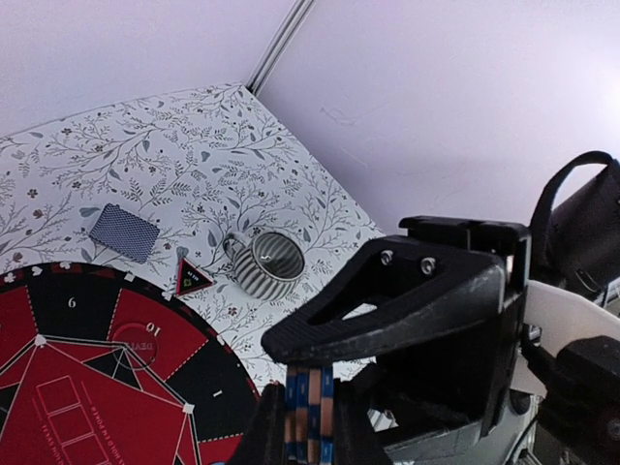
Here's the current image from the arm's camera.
The cup is roughly 10.4 cm across.
